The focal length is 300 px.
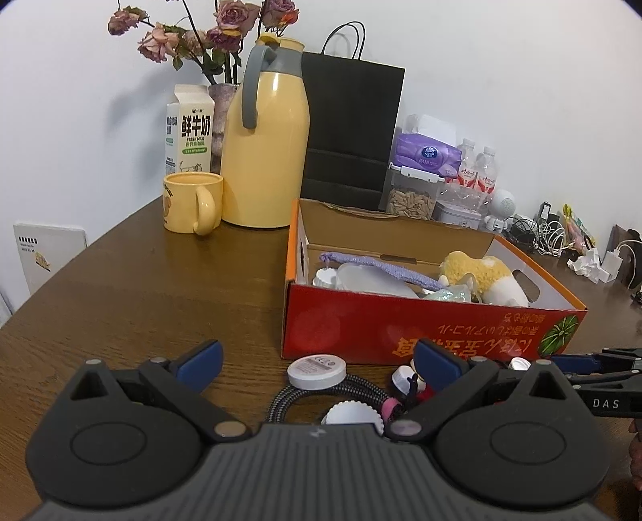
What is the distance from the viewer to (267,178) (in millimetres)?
432

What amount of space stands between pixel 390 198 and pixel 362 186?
6.3 cm

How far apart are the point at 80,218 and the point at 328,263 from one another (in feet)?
2.687

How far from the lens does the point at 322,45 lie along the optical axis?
0.536 meters

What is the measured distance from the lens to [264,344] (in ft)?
0.788

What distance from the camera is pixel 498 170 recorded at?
676 millimetres

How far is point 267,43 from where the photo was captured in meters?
0.354

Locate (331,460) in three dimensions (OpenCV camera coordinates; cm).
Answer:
(0.2, 3.8, 5.0)

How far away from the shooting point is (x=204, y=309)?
0.270 m

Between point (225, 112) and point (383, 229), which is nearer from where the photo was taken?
point (383, 229)

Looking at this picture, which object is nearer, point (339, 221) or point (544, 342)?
point (544, 342)

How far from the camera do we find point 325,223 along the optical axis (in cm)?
40.6

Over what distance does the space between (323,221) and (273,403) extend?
271mm

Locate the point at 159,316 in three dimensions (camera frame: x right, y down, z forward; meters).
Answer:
(-0.147, 0.044, 0.246)

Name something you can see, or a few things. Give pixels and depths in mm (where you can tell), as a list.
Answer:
- yellow jug (264,144): 406 mm
- black paper bag (349,128): 534 mm
- yellow mug (188,202): 386 mm
- milk carton (188,128): 453 mm
- braided cable (280,400)
- round white lid (316,367): 196 mm

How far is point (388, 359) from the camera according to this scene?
0.757 feet

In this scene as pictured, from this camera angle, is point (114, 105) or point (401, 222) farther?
point (114, 105)

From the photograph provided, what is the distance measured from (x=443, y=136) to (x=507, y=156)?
0.865 ft
